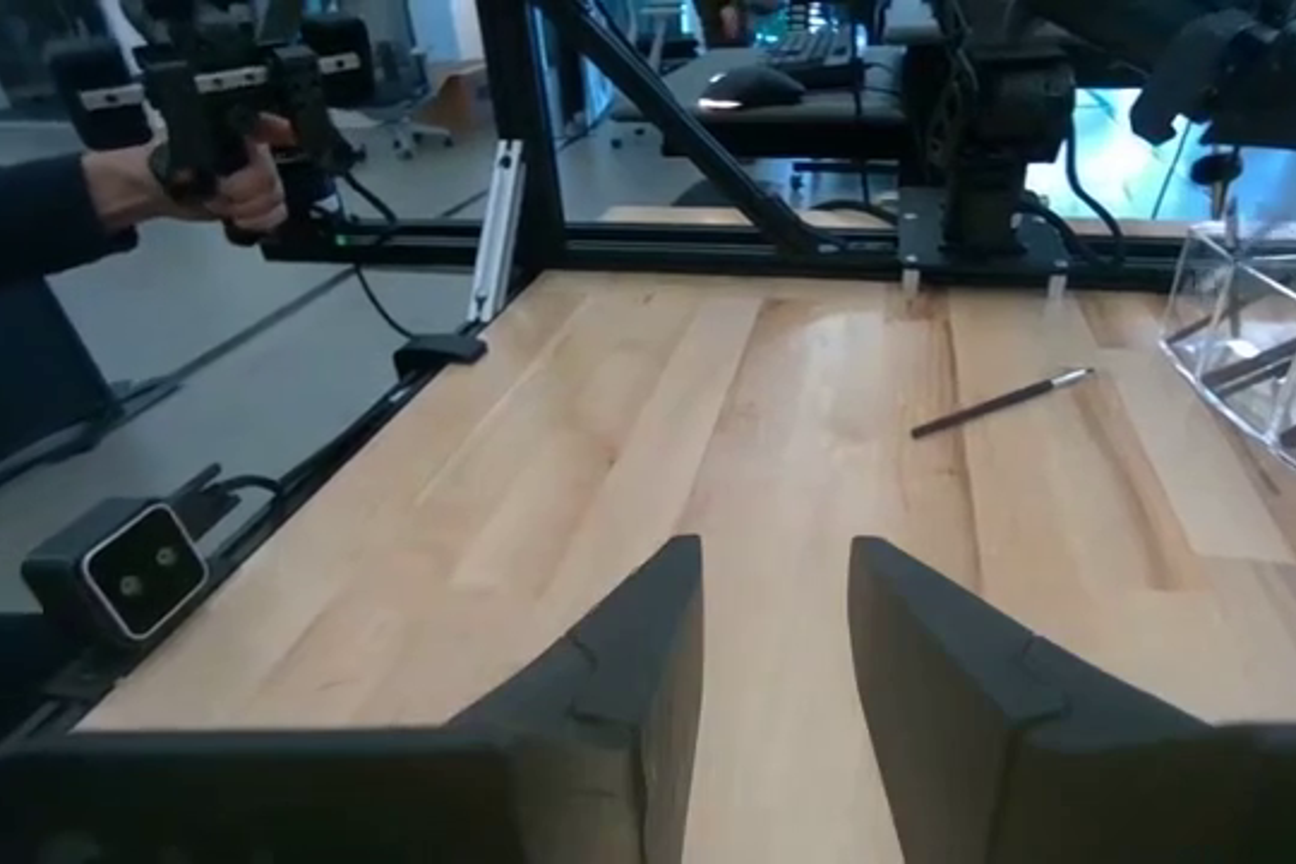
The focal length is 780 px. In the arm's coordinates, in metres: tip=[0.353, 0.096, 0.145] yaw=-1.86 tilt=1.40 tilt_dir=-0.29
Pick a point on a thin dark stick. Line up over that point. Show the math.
Thin dark stick: at (1002, 402)
Spot straight below the gripper: below the image
Offset right in the image ≈ 0.156 m
Offset up in the image ≈ 0.316 m
Image right, in the arm's axes = (cos(yaw), sin(yaw)) = (cos(-1.86), sin(-1.86)) = (-0.285, -0.958)
Image up, in the arm's axes = (-sin(yaw), cos(yaw)) = (0.958, -0.285)
Move = offset right · image right + offset up · image up = 0.156 · (-0.285, -0.958) + 0.316 · (0.958, -0.285) = (0.258, -0.240) m
Goal = tip + move = (0.353, 0.096) + (0.258, -0.240) = (0.611, -0.144) m
Distance to move = √(0.258² + (-0.240)²) = 0.352 m
Already lined up (within 0.02 m)? 0.352 ≥ 0.02, so no
